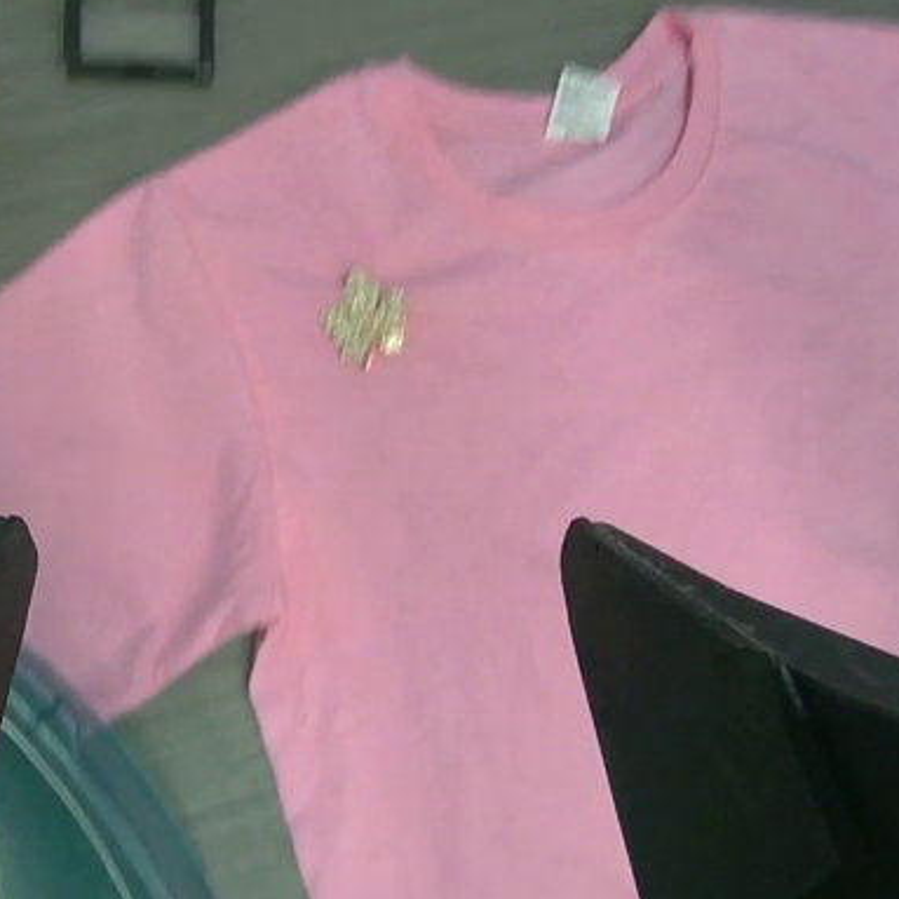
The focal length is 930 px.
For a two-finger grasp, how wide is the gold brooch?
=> roughly 3.6 cm
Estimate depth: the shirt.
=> roughly 46.0 cm
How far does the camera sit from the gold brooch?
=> roughly 43.6 cm
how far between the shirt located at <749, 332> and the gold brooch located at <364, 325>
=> roughly 19.6 cm
